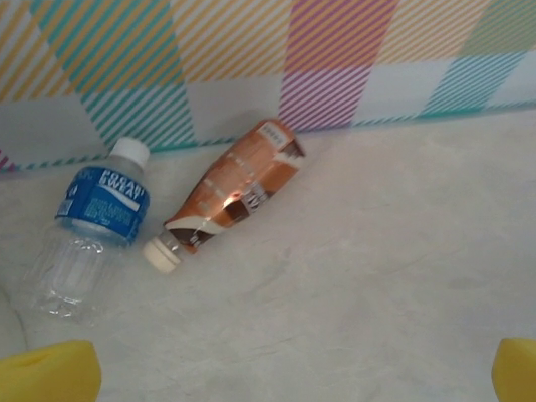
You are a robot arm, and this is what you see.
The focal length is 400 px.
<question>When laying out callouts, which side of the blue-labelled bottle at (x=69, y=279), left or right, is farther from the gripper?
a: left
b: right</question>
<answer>a</answer>
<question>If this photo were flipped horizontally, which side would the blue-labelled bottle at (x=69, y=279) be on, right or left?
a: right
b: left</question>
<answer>a</answer>
